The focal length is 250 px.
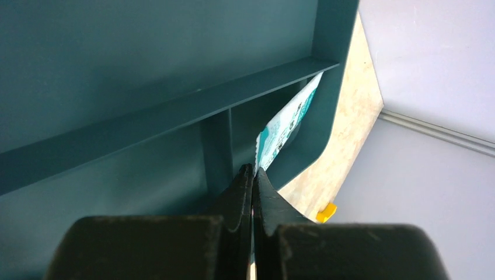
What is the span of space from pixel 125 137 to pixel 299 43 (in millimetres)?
132

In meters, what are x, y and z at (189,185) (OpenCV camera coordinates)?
(-0.037, 0.027, 0.150)

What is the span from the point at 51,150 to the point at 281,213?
79 millimetres

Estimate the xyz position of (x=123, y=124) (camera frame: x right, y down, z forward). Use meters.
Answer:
(-0.051, -0.006, 0.099)

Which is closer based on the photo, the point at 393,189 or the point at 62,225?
the point at 62,225

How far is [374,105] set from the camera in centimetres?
72.1

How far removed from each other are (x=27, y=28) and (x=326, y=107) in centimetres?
17.8

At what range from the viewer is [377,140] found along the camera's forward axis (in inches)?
33.01

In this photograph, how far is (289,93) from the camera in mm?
185

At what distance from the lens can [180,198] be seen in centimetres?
15.0

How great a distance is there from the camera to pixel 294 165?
0.200 meters

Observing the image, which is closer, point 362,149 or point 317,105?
point 317,105

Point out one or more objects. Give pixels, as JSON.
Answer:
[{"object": "packet", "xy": [286, 125]}]

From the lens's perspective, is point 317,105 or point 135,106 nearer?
point 135,106

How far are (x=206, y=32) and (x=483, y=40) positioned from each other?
0.439m

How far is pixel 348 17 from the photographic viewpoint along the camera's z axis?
0.535 ft

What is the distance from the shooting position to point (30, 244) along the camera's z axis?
0.322 feet

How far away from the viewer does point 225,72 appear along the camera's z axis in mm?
136
